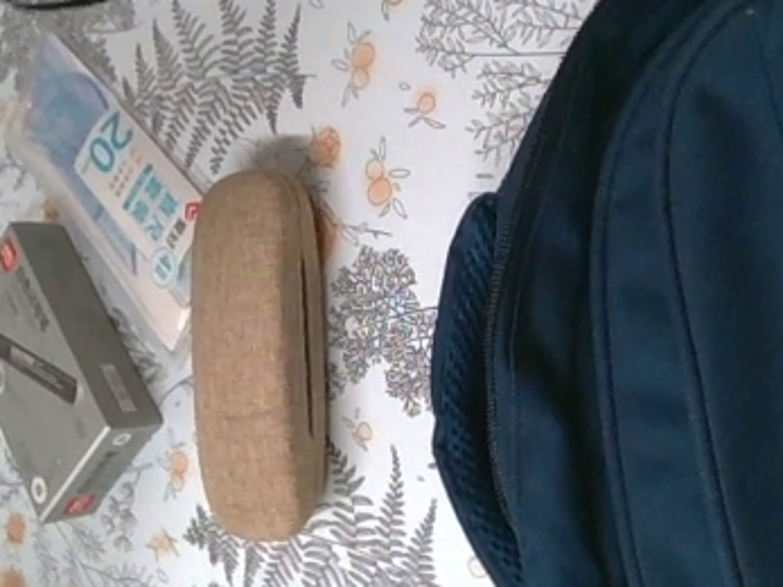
If an object at the centre and the white-blue pack were listed from right to left, would the white-blue pack be listed after or before the centre object?
Options: before | after
Answer: after
Were the photo reflected across its horizontal midline, where would the grey box located at (57, 369) end up, left or right?
Options: right | left
Answer: left
Is a right pan the correct fix for the white-blue pack being off-centre?
Options: yes | no
Answer: no
